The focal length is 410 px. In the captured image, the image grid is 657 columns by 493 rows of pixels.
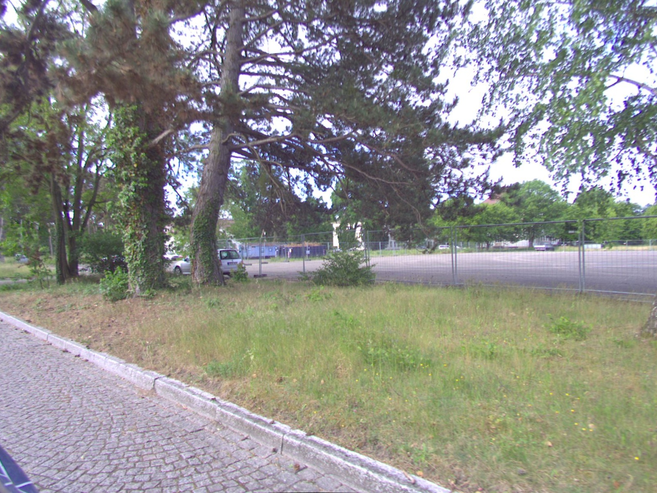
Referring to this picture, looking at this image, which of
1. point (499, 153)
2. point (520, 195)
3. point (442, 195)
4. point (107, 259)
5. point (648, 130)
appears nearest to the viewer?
point (648, 130)

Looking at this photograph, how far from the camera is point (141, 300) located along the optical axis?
358 inches

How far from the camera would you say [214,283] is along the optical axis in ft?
38.0

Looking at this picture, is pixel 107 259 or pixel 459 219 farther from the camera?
pixel 107 259

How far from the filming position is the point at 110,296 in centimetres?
965

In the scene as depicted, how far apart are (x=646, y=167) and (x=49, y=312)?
12326 mm

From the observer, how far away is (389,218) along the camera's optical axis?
12.9 metres

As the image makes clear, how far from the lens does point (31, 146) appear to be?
37.8ft

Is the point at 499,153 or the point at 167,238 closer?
the point at 499,153

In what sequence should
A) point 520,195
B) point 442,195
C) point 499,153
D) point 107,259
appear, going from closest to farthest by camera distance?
point 499,153 → point 520,195 → point 442,195 → point 107,259

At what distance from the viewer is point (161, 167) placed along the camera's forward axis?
10.1 m

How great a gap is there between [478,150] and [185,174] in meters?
12.1

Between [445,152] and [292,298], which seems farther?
[292,298]

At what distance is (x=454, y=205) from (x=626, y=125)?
5.70 meters

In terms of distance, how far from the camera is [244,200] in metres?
19.3

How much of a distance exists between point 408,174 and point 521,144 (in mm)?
3286

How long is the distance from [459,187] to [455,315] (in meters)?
4.32

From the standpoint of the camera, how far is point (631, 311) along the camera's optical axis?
7.00 m

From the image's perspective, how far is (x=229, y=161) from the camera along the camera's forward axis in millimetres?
12773

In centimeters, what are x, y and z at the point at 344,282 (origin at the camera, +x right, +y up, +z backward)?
(51, -111, -1300)

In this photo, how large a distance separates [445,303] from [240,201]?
13163 mm

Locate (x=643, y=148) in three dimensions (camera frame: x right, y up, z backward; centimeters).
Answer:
(469, 142, -626)

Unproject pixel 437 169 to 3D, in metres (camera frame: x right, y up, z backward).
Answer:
(3.14, 2.16, -12.00)
